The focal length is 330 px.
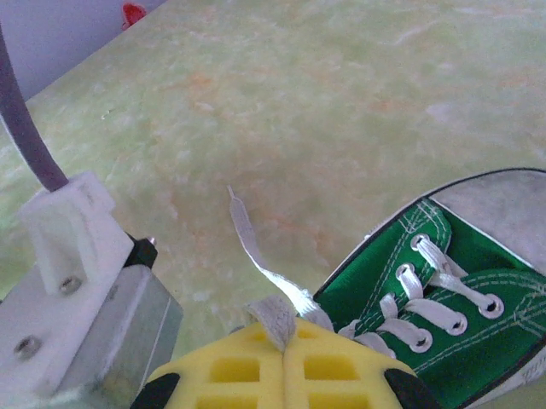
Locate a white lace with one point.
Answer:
(248, 239)

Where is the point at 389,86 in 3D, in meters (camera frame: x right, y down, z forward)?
(0.093, -0.096, 0.268)

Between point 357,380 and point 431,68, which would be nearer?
point 357,380

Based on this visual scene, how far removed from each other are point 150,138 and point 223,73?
10.5 cm

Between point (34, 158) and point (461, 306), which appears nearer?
point (34, 158)

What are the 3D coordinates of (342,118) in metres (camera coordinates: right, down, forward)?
(0.054, -0.070, 0.268)

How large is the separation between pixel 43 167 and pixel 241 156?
0.19m

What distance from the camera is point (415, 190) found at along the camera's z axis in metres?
0.21

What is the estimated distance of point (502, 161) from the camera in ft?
0.67

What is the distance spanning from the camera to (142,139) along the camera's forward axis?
1.142ft

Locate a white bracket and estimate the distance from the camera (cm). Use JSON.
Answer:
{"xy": [77, 290], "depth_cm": 9.4}

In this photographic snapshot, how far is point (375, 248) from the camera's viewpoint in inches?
6.51

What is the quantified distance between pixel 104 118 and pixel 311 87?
26.0 cm

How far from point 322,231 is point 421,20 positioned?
22.2 centimetres

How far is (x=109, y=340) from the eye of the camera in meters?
0.08

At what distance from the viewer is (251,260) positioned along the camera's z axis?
230 mm

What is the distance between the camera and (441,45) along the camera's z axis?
272 mm

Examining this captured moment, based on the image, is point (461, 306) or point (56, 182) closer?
point (56, 182)

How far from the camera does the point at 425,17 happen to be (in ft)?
0.97
